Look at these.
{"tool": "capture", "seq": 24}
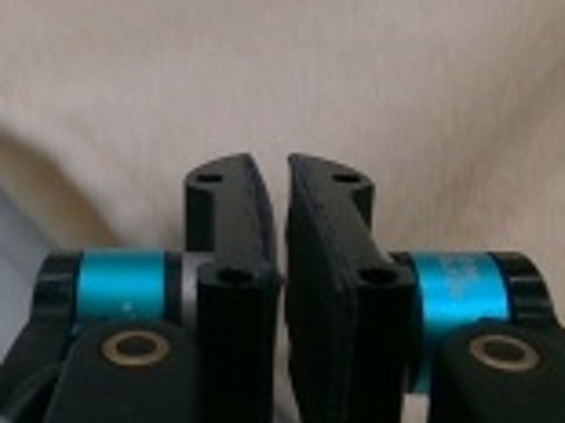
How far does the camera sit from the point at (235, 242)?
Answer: 8.6 cm
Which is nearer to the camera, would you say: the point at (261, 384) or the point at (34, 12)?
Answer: the point at (261, 384)
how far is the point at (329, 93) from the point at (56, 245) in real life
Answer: 6.3 cm
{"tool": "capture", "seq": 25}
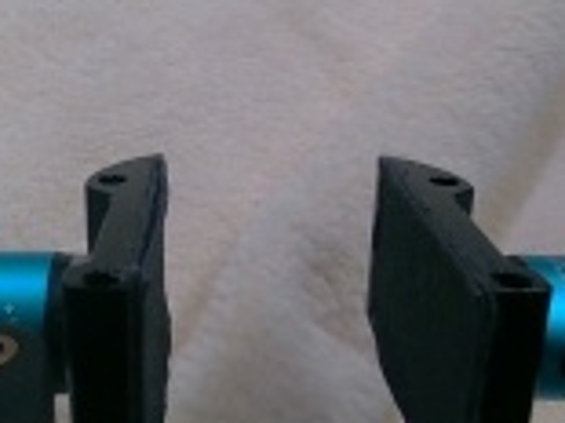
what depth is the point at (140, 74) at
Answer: 20.3 cm
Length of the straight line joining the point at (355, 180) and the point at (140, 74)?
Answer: 6.2 cm
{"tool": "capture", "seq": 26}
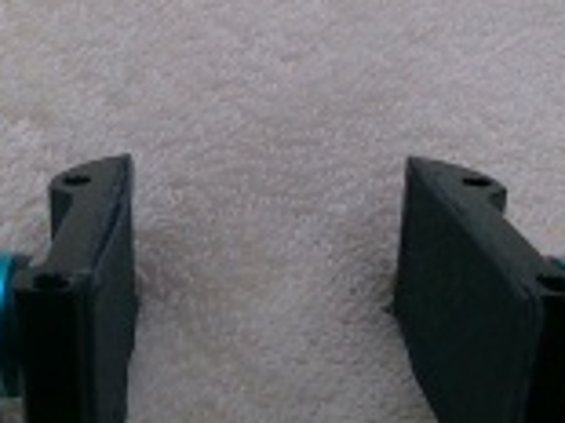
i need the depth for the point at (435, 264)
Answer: 8.8 cm
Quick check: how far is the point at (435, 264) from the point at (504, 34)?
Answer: 5.0 cm
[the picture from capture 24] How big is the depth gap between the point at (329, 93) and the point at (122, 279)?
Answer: 8.1 cm
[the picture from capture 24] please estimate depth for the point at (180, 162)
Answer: 14.6 cm
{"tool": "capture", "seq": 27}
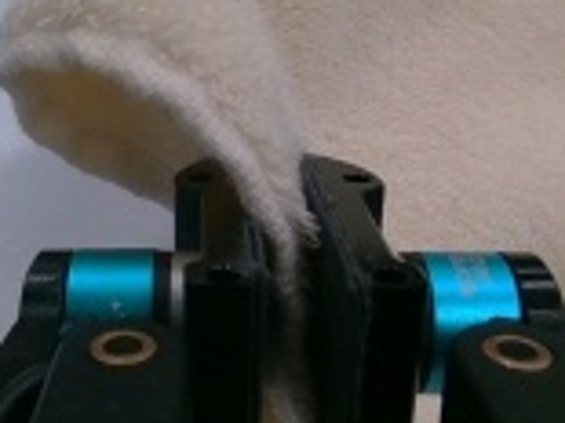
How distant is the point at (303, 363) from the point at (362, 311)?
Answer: 1.9 cm
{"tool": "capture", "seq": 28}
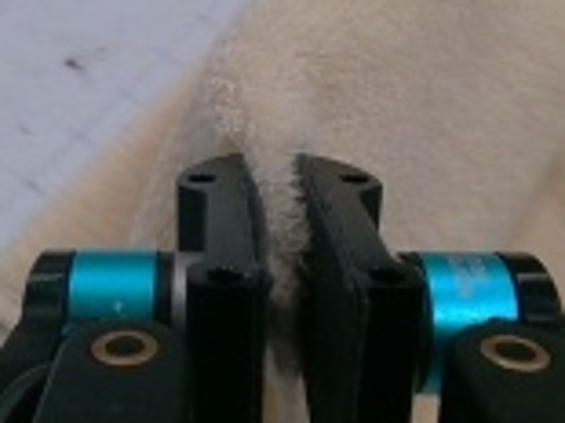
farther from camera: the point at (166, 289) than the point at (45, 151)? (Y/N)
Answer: N
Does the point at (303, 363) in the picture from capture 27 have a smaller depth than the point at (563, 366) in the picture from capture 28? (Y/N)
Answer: N
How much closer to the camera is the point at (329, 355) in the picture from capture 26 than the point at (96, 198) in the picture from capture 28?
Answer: 9.9 cm
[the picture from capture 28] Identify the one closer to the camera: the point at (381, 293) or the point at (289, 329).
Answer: the point at (381, 293)
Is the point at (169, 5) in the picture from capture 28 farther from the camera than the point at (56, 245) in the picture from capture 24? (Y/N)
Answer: Y
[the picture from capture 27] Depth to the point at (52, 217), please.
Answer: 19.6 cm
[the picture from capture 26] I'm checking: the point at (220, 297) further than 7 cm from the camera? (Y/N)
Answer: Y
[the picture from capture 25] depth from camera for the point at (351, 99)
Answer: 20.8 cm
